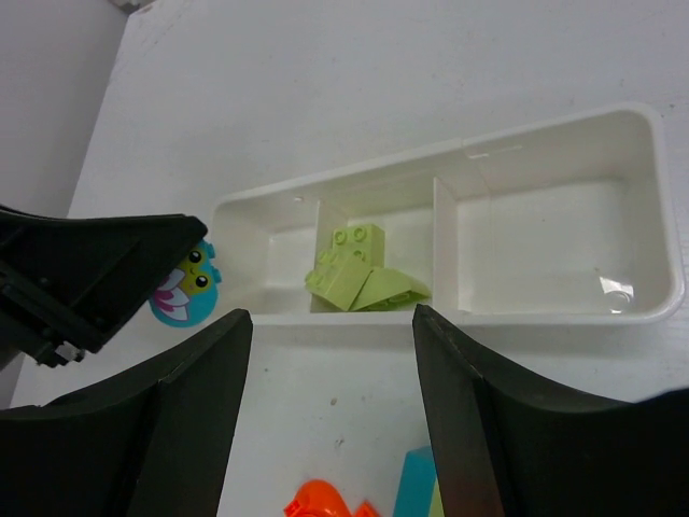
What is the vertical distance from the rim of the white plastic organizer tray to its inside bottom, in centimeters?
6 cm
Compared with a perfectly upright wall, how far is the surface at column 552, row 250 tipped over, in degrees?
89°
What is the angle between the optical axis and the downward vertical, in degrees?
37°
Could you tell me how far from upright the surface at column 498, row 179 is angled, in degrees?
4°
